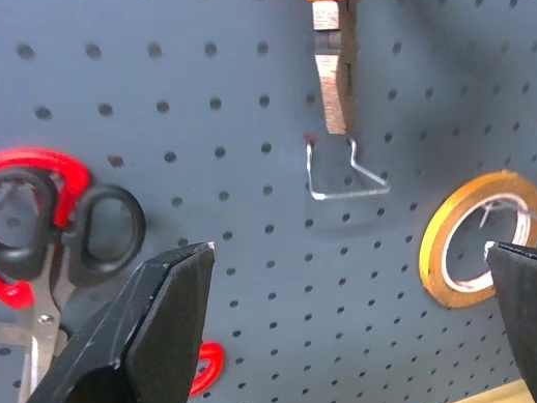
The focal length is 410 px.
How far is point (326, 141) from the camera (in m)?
0.224
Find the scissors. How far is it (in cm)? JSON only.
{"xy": [55, 264], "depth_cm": 18.8}
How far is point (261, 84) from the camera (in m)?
0.200
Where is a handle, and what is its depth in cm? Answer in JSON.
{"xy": [87, 269], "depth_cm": 19.1}
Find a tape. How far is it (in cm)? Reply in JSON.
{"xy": [496, 186], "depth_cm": 27.3}
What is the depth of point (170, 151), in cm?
19.9
